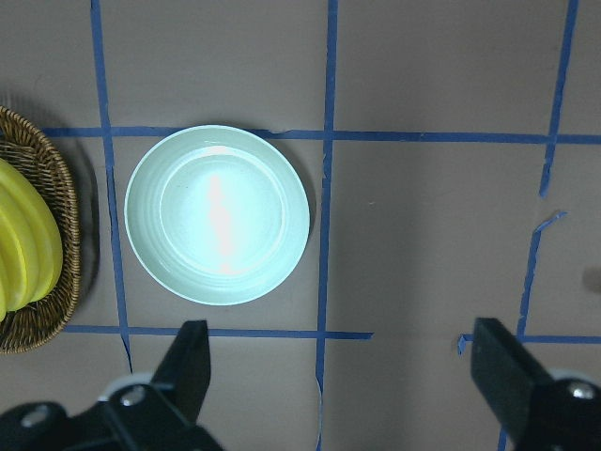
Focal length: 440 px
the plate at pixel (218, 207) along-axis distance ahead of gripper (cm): 32.6
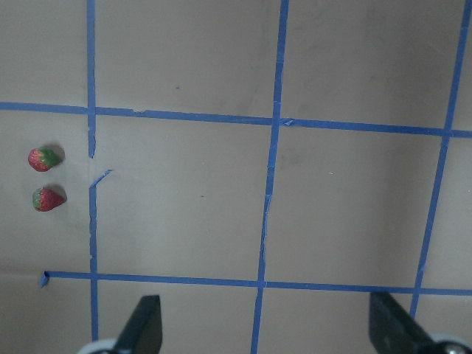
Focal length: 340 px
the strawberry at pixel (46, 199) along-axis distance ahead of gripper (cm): 28.1
